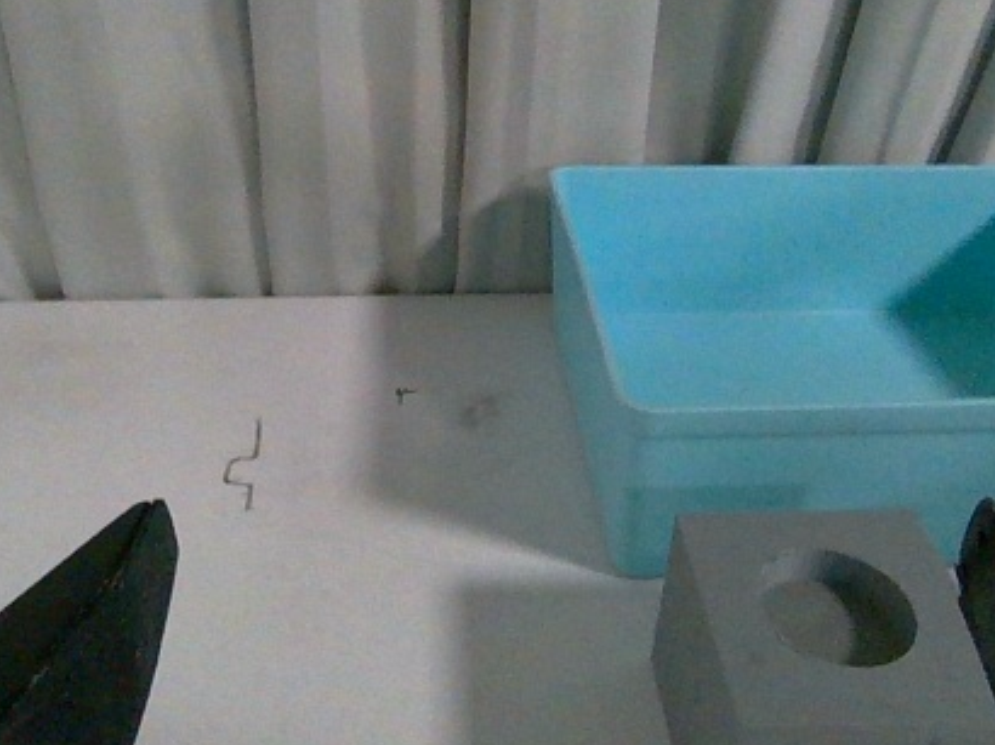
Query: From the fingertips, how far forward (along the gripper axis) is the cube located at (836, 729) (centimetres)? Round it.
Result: 10
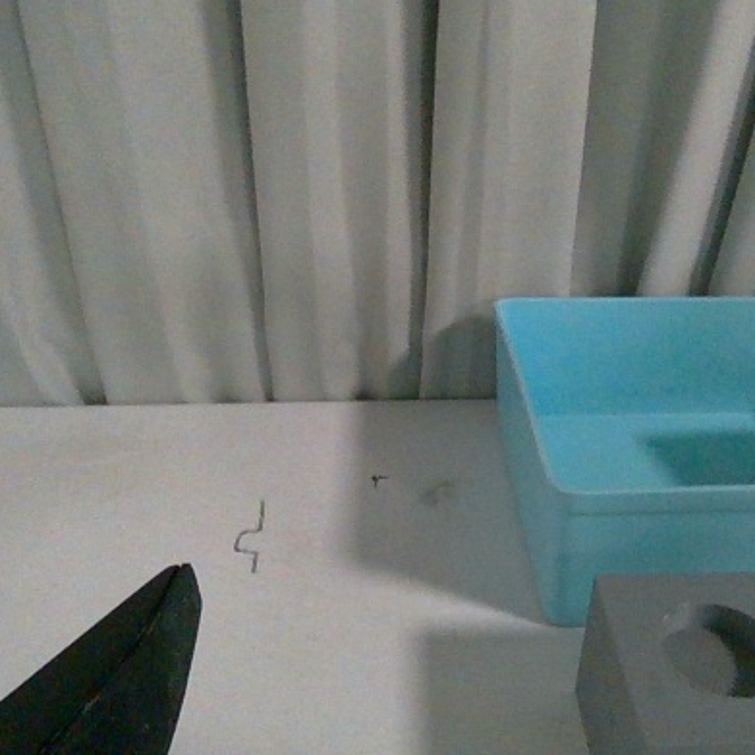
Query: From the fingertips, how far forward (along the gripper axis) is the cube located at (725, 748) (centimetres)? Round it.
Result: 10
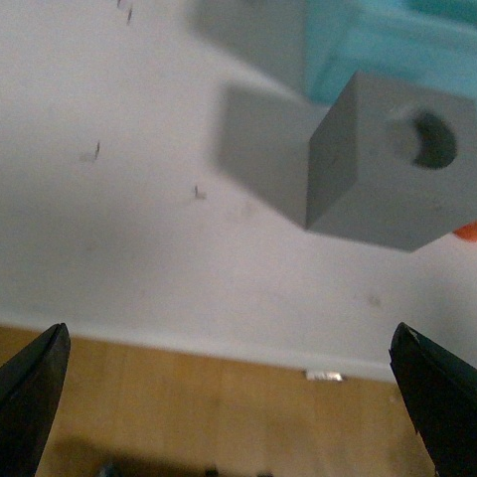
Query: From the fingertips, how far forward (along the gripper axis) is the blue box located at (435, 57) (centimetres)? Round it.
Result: 23
